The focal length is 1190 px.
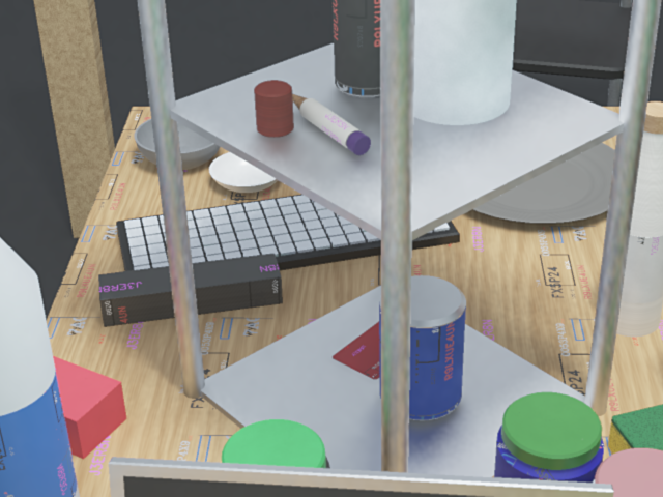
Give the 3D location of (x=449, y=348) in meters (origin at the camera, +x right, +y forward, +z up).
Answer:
(0.099, 1.006, -0.085)

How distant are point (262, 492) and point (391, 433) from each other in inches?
5.66

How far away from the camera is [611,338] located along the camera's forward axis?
1010 millimetres

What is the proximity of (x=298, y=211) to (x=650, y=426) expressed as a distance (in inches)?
19.54

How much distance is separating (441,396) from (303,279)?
0.269 metres

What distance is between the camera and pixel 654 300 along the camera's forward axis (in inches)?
44.61

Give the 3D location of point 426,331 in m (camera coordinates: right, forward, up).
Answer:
(0.079, 0.989, -0.069)

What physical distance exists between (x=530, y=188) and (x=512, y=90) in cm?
44.6

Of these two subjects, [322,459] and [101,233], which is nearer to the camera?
[322,459]

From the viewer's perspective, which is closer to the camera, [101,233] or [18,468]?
[18,468]

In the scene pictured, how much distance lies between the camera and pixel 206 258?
49.67 inches

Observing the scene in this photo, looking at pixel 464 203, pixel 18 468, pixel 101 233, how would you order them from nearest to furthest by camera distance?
pixel 464 203
pixel 18 468
pixel 101 233

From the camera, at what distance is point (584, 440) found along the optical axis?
0.866 m

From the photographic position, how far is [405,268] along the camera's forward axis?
0.775 m

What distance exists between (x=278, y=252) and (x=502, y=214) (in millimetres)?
255

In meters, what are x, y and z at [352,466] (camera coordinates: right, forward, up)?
(0.018, 1.002, -0.183)

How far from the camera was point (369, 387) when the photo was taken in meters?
1.088

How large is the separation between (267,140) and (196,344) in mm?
250

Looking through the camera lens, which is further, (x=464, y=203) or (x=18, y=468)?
(x=18, y=468)

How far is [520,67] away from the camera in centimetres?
280.6

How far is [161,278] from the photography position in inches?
47.15

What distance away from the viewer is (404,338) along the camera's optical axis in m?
0.806

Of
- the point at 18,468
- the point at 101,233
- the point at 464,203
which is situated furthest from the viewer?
the point at 101,233
